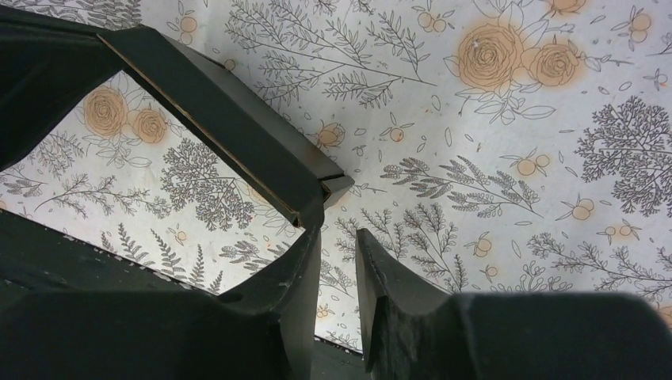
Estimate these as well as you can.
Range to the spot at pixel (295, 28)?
23.9 centimeters
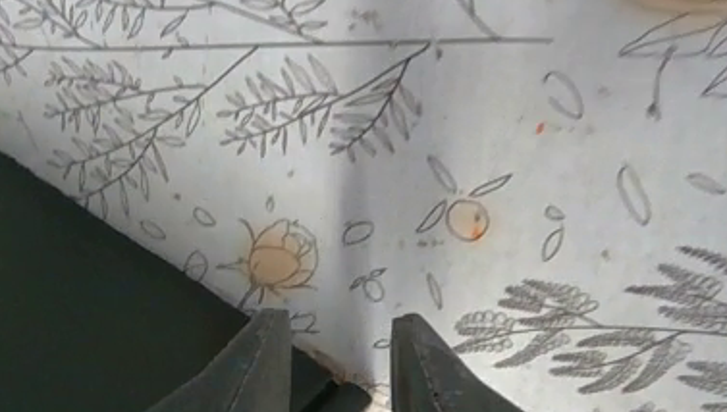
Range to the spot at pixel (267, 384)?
11.2 centimeters
